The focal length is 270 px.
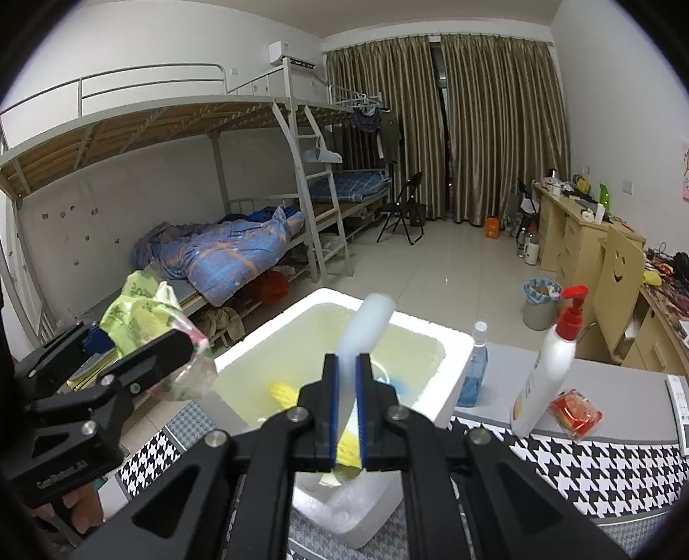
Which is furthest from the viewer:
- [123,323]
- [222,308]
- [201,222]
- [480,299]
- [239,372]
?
[201,222]

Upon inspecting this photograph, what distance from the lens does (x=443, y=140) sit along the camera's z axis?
302.7cm

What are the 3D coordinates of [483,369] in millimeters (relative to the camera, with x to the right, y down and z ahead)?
(166, 105, 275)

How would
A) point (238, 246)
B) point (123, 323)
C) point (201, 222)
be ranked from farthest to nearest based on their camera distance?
point (201, 222) → point (238, 246) → point (123, 323)

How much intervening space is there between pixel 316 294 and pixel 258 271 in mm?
1175

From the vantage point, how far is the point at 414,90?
2838mm

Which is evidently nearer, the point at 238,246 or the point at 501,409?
the point at 501,409

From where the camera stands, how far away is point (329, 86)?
3316mm

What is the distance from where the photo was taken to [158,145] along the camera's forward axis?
1619 mm

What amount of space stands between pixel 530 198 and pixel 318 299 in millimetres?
2907

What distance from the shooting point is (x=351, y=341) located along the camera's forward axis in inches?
4.92

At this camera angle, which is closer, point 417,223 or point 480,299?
point 480,299

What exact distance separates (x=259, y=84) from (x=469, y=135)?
8.607ft

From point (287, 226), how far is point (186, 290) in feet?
2.349

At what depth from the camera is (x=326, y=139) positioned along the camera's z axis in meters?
3.557

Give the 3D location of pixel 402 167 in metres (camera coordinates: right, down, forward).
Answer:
(0.803, -1.580, 3.447)

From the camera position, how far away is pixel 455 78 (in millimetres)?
2504

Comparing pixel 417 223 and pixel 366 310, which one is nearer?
pixel 366 310

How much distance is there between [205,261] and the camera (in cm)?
122.4

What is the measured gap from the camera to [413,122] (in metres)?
3.071

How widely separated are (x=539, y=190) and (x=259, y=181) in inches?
119.44

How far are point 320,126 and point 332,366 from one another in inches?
154.70

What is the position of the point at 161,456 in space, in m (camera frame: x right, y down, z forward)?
(-0.259, 0.243, 0.247)
